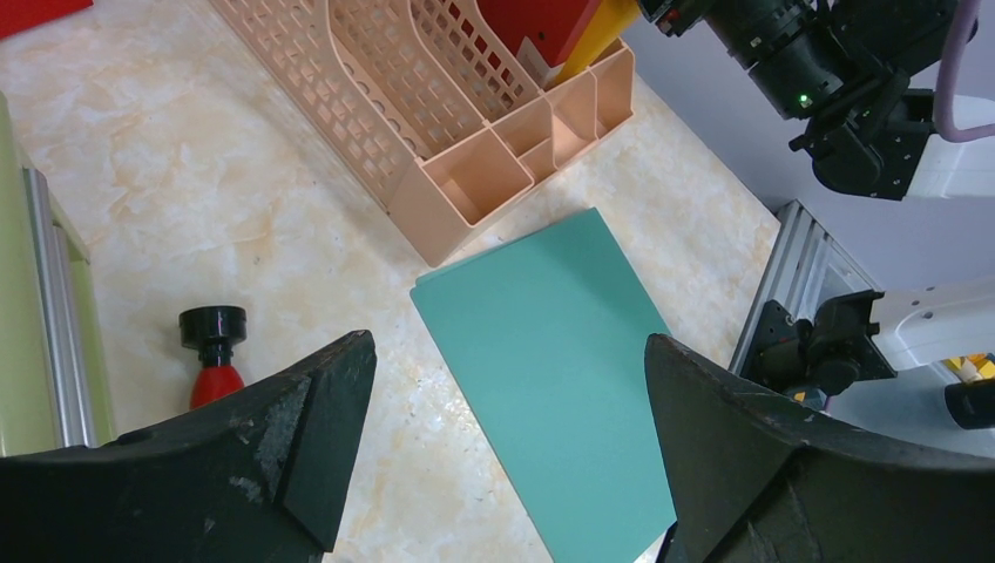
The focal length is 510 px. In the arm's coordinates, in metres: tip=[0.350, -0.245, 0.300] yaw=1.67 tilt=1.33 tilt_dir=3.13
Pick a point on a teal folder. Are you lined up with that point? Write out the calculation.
Teal folder: at (540, 316)
Going straight down, the gripper lands at: (352, 450)
Gap right in the picture ≈ 0.162 m
Gap up in the picture ≈ 0.136 m
Picture right, in the arm's axes = (cos(yaw), sin(yaw)) = (cos(1.67), sin(1.67)) = (-0.099, 0.995)
Picture up, in the arm's axes = (-sin(yaw), cos(yaw)) = (-0.995, -0.099)
Move = gap right · picture right + gap up · picture up = 0.162 · (-0.099, 0.995) + 0.136 · (-0.995, -0.099) = (-0.151, 0.148) m
Goal = tip + move = (0.350, -0.245) + (-0.151, 0.148) = (0.199, -0.097) m
Distance to move = √((-0.151)² + 0.148²) = 0.211 m
Lined up (within 0.02 m)? 0.211 ≥ 0.02, so no
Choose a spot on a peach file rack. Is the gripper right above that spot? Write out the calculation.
Peach file rack: at (419, 46)
Going straight down, the gripper lands at: (352, 450)
Gap right in the picture ≈ -0.002 m
Gap up in the picture ≈ 0.320 m
Picture right, in the arm's axes = (cos(yaw), sin(yaw)) = (cos(1.67), sin(1.67)) = (-0.099, 0.995)
Picture up, in the arm's axes = (-sin(yaw), cos(yaw)) = (-0.995, -0.099)
Move = gap right · picture right + gap up · picture up = -0.002 · (-0.099, 0.995) + 0.320 · (-0.995, -0.099) = (-0.318, -0.034) m
Goal = tip + move = (0.350, -0.245) + (-0.318, -0.034) = (0.032, -0.279) m
Distance to move = √((-0.318)² + (-0.034)²) = 0.320 m
Lined up (within 0.02 m)? 0.320 ≥ 0.02, so no
